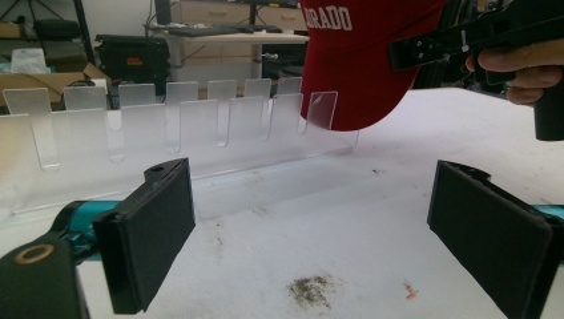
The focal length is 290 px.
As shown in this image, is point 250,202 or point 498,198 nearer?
point 498,198

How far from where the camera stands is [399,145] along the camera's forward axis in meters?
0.348

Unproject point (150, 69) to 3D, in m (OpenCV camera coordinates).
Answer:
(-0.967, -0.662, 2.137)

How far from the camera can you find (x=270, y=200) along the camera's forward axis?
0.745ft

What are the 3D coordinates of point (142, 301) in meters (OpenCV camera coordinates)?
(-0.031, 0.032, 0.065)

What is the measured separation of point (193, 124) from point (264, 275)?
0.413ft

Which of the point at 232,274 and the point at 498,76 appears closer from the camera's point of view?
the point at 232,274

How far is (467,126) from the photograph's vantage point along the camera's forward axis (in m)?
0.433

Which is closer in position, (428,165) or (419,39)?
(419,39)

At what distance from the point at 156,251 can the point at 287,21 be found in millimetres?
2521

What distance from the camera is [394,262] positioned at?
0.573 feet

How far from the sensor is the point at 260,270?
0.533ft

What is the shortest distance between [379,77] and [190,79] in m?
1.744

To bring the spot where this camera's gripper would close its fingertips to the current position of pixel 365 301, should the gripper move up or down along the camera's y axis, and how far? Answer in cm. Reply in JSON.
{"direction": "down", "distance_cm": 6.8}

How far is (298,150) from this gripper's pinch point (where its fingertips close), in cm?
17.4

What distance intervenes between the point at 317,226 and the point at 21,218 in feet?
0.640

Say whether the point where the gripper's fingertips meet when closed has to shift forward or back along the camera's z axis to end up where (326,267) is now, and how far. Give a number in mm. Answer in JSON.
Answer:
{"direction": "forward", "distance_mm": 56}

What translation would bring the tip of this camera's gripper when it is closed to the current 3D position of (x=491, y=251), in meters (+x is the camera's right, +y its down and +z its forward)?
(0.042, 0.017, -0.041)

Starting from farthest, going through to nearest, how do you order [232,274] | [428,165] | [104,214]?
[428,165] → [232,274] → [104,214]

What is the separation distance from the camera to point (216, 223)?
19.6 cm

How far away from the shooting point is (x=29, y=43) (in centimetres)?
246.1

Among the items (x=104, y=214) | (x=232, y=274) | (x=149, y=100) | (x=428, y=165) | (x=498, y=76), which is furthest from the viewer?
(x=428, y=165)

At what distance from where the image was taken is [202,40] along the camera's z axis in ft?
4.186

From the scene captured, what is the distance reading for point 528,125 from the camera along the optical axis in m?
0.460

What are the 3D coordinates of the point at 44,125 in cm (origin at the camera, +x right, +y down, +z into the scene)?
(-14.7, -2.0, 17.7)

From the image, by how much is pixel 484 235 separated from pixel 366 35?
0.215 m

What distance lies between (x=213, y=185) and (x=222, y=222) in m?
0.050
